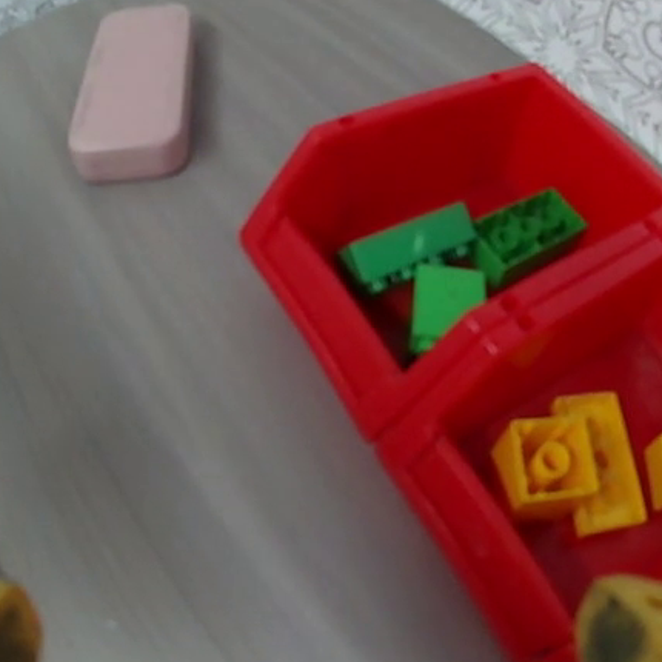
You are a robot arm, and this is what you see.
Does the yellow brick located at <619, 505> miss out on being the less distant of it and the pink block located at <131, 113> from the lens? no
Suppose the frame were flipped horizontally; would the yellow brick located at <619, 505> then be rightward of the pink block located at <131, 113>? no
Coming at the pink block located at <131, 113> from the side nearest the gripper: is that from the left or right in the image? right
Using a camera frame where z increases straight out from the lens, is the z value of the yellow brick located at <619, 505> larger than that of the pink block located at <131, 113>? no
